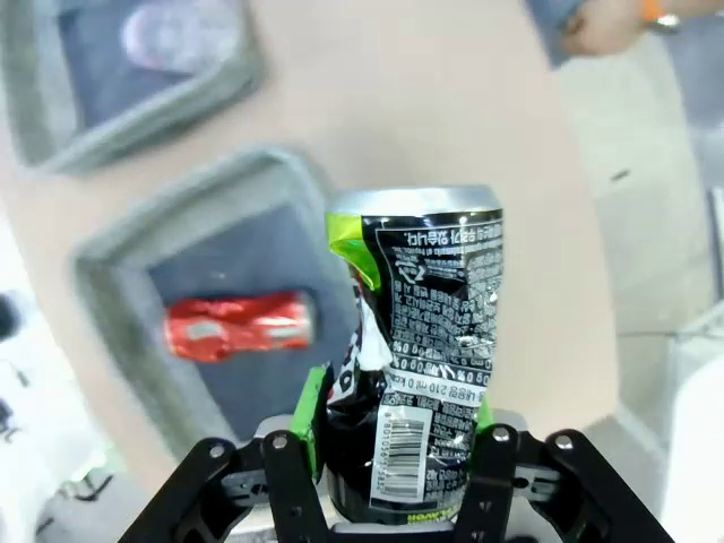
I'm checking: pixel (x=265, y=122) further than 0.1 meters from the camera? yep
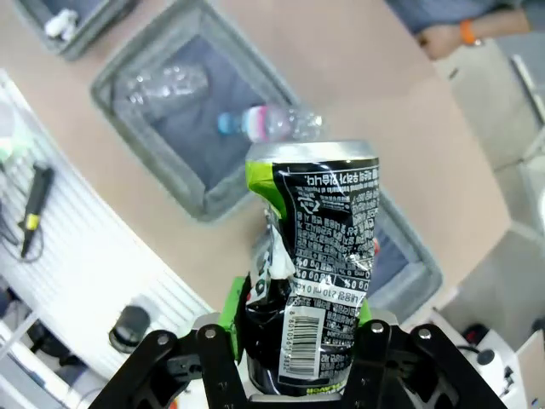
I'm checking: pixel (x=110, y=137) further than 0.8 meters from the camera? nope
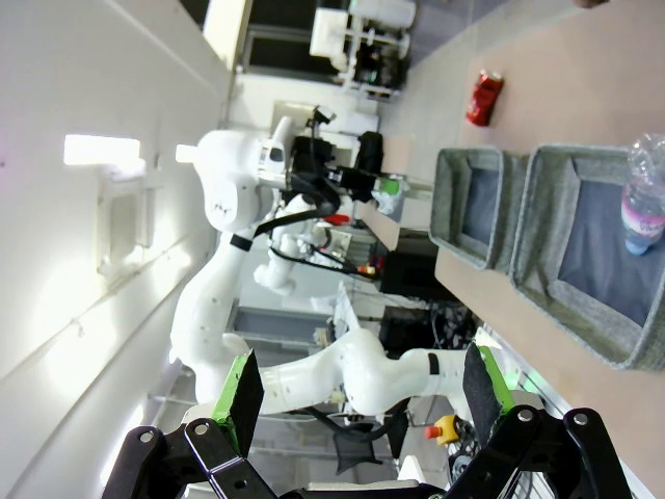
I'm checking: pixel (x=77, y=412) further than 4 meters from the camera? nope
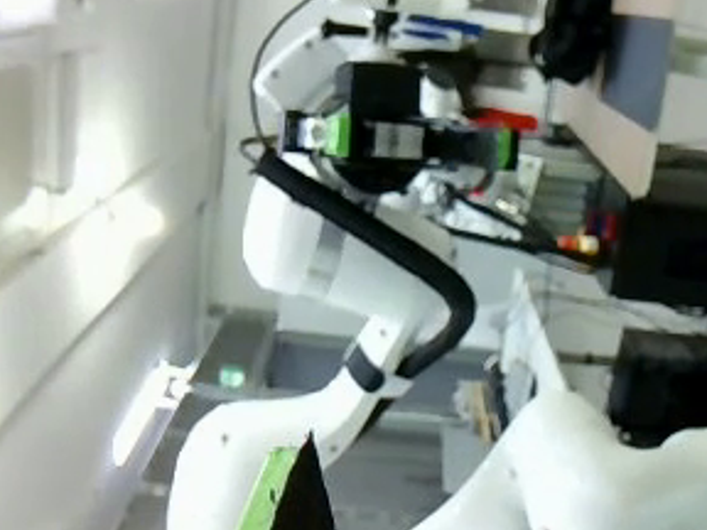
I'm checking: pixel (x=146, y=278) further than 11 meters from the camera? nope
